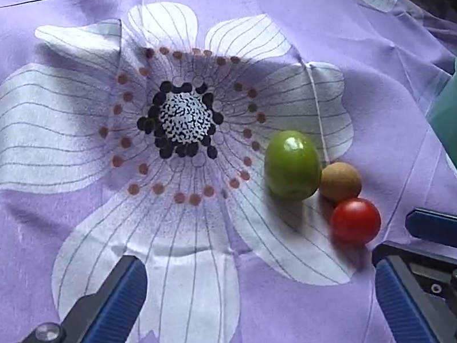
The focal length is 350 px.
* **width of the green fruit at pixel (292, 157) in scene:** 3.1 centimeters
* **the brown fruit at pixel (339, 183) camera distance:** 20.3 centimeters
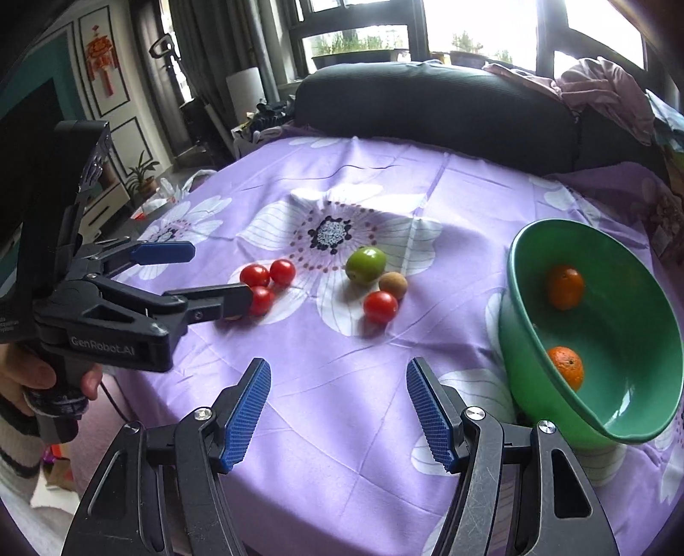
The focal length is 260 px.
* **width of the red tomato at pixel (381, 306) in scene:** 2.8 centimeters
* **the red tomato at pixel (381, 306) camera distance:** 20.9 centimeters
